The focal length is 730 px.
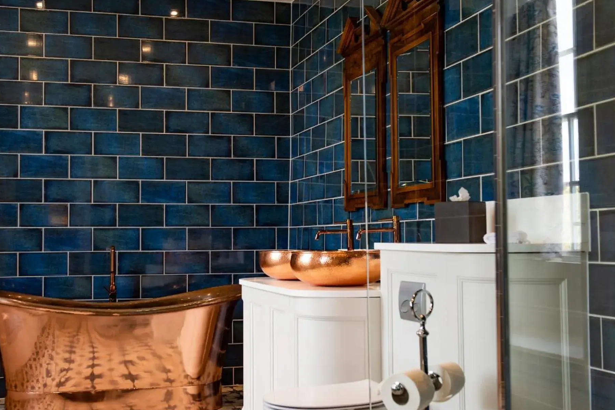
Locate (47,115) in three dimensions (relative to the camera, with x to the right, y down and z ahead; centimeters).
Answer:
(-177, -61, 488)

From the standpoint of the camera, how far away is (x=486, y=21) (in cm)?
110

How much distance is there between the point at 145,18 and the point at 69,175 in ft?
4.04

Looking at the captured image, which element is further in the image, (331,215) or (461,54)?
(331,215)

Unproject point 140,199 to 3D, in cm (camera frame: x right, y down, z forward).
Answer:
(-117, -4, 504)

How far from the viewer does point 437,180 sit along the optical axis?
1.26 m

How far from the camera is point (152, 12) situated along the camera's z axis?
5.13 m

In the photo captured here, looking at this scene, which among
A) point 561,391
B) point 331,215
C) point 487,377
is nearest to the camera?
point 561,391

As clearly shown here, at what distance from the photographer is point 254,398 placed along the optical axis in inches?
150

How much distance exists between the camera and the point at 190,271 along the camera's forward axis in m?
5.13

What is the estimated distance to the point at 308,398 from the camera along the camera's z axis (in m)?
2.51

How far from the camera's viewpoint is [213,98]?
5242 mm

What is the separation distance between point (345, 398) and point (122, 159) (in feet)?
10.5

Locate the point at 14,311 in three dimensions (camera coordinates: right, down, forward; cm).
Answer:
(-165, 60, 402)

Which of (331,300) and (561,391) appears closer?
(561,391)

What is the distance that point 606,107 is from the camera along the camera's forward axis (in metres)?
0.79

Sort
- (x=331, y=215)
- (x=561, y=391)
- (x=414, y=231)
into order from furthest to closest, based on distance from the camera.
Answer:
(x=331, y=215)
(x=414, y=231)
(x=561, y=391)

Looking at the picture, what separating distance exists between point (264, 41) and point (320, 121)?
3.02 metres

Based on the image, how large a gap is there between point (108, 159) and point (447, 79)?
4.10 m

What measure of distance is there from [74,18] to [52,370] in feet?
7.82

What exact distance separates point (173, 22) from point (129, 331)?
2.25 meters

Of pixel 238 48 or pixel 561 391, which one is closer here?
pixel 561 391

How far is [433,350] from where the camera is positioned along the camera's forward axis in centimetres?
112
